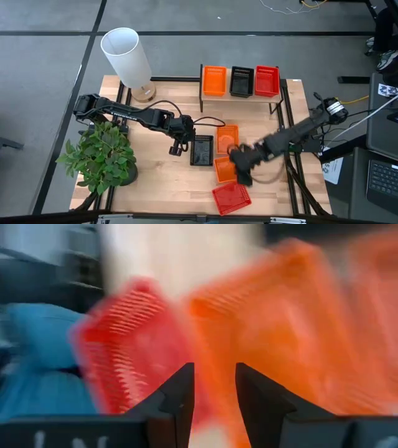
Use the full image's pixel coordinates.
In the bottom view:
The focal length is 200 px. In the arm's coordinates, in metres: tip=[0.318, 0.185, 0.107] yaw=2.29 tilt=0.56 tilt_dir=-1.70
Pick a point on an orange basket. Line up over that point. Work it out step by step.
Orange basket: at (280, 323)
Spot straight below the gripper: (248, 359)
Offset right in the image ~ 0.033 m
Offset up in the image ~ 0.038 m
Image right, in the arm's axes = (cos(yaw), sin(yaw)) = (cos(2.29), sin(2.29)) = (-0.659, 0.752)
Image up, in the arm's axes = (-sin(yaw), cos(yaw)) = (-0.752, -0.659)
Move = offset right * image right + offset up * image up = 0.033 * (-0.659, 0.752) + 0.038 * (-0.752, -0.659) = (-0.050, 0.000) m
Target = tip + move = (0.318, 0.185) + (-0.050, 0.000) = (0.268, 0.185) m
Distance to move = sqrt((-0.050)**2 + 0.000**2) = 0.050 m
Lined up before moving (within 0.02 m)? 0.050 >= 0.02, so no
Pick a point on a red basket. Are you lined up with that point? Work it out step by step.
Red basket: at (134, 342)
Spot straight below the gripper: (248, 359)
Offset right in the image ~ -0.148 m
Offset up in the image ~ 0.019 m
Image right, in the arm's axes = (cos(yaw), sin(yaw)) = (cos(2.29), sin(2.29)) = (-0.659, 0.752)
Image up, in the arm's axes = (-sin(yaw), cos(yaw)) = (-0.752, -0.659)
Move = offset right * image right + offset up * image up = -0.148 * (-0.659, 0.752) + 0.019 * (-0.752, -0.659) = (0.083, -0.124) m
Target = tip + move = (0.318, 0.185) + (0.083, -0.124) = (0.401, 0.061) m
Distance to move = sqrt(0.083**2 + (-0.124)**2) = 0.149 m
Lined up (within 0.02 m)? 0.149 >= 0.02, so no
